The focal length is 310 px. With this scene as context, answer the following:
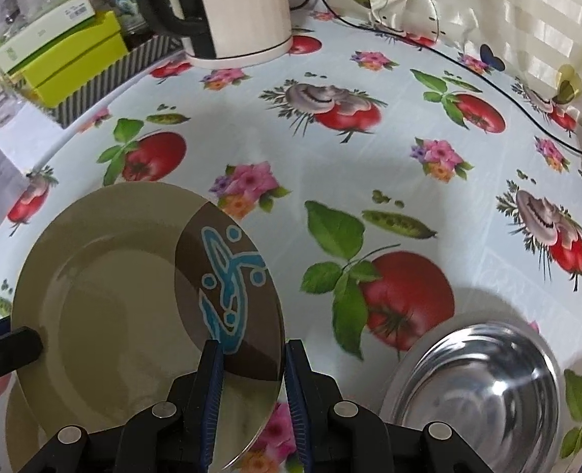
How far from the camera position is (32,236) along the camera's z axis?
0.23 meters

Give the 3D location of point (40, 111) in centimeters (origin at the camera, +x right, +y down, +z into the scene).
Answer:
(-39.5, -22.2, 36.0)

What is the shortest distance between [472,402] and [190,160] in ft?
0.93

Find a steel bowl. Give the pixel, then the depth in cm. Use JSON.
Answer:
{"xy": [484, 396], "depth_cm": 15.3}

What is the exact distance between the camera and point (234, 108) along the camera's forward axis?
0.29 m

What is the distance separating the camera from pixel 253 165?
24.8cm

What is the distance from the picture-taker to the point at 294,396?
0.09 meters

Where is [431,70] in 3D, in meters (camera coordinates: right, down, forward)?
(0.183, -0.212, 0.329)

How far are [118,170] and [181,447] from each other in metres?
0.27

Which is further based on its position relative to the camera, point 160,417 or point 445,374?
point 445,374

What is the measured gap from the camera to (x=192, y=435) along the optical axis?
0.212 ft

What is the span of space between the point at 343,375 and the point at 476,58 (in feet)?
1.51

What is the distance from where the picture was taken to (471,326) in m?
0.14

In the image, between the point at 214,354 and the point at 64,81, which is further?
the point at 64,81

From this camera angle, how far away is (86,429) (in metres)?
0.11

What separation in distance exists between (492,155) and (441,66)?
0.17 m

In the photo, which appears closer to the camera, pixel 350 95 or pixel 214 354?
pixel 214 354

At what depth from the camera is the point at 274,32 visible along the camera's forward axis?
0.32 metres
